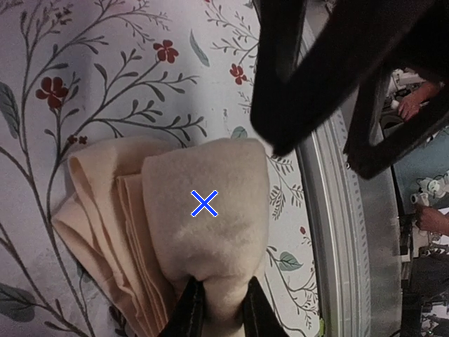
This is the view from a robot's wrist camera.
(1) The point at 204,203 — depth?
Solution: 0.076 m.
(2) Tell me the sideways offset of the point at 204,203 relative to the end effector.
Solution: 0.006 m to the left.
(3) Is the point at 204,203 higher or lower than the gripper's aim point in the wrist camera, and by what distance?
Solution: 0.043 m up.
